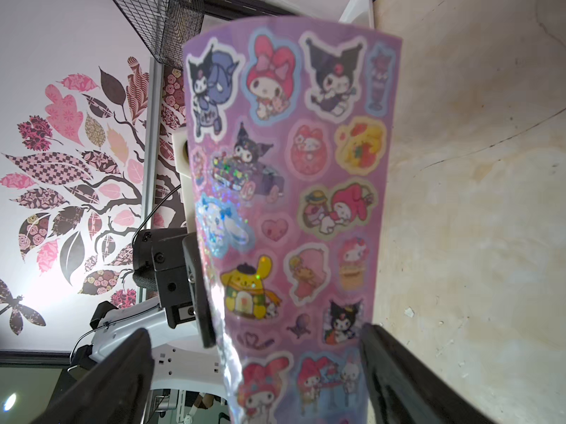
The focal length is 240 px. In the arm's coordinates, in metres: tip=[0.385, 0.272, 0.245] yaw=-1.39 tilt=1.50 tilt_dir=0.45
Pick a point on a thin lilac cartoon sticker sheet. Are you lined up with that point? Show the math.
Thin lilac cartoon sticker sheet: at (290, 92)
Spot straight below the gripper: (258, 339)
Gap right in the image ≈ 0.077 m
Gap up in the image ≈ 0.035 m
Image right, in the arm's axes = (cos(yaw), sin(yaw)) = (cos(-1.39), sin(-1.39)) = (0.180, -0.984)
Image up, in the arm's axes = (-sin(yaw), cos(yaw)) = (0.984, 0.180)
Move = gap right × image right + gap up × image up = 0.077 × (0.180, -0.984) + 0.035 × (0.984, 0.180) = (0.048, -0.069) m
Goal = tip + move = (0.385, 0.272) + (0.048, -0.069) = (0.433, 0.203) m
Distance to move = √(0.048² + (-0.069)²) = 0.084 m
Lined up (within 0.02 m)? 0.084 ≥ 0.02, so no
